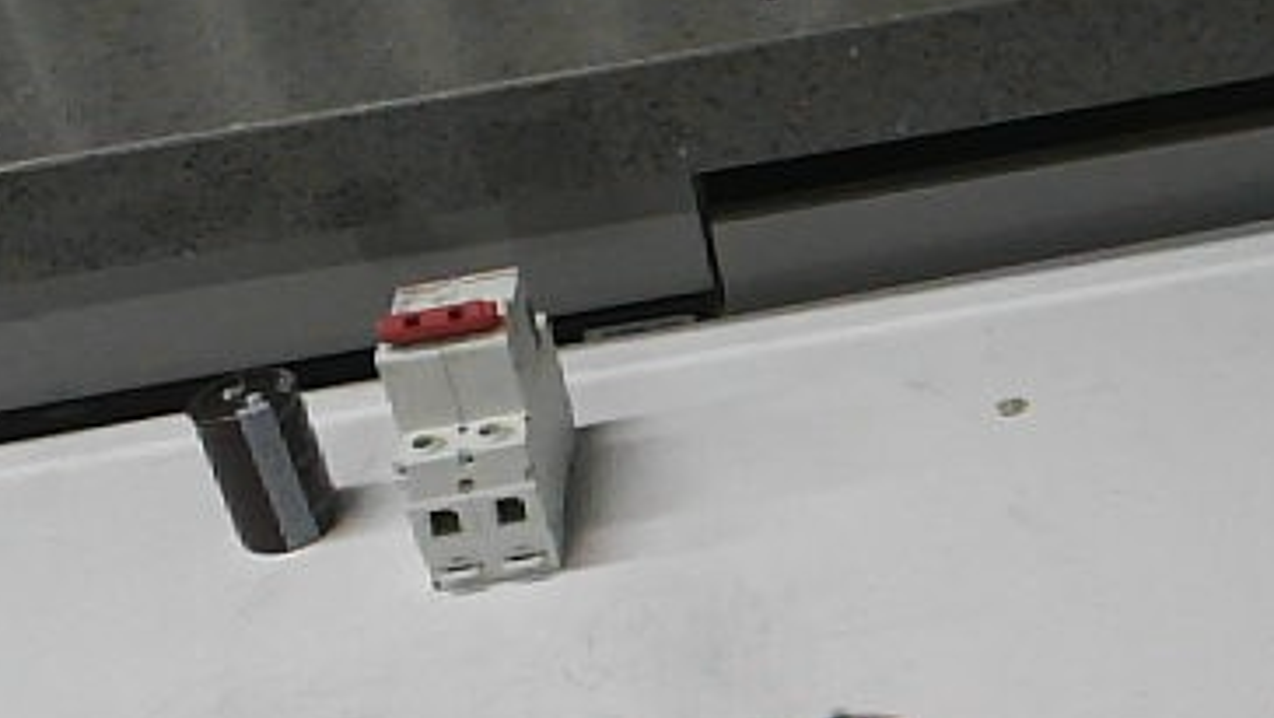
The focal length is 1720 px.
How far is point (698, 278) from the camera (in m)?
0.585
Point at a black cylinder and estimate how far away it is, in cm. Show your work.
Position in the image: (257, 432)
Endpoints: (232, 375), (301, 543)
Size in the image = sqrt((301 - 232)^2 + (543 - 375)^2) = 182 px
Actual size ≈ 5.2 cm
Depth = focal length * actual size / size in the image = 1720 * 5.2 / 182 = 49.1 cm
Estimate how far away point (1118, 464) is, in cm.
47.1
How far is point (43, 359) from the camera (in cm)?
57.7
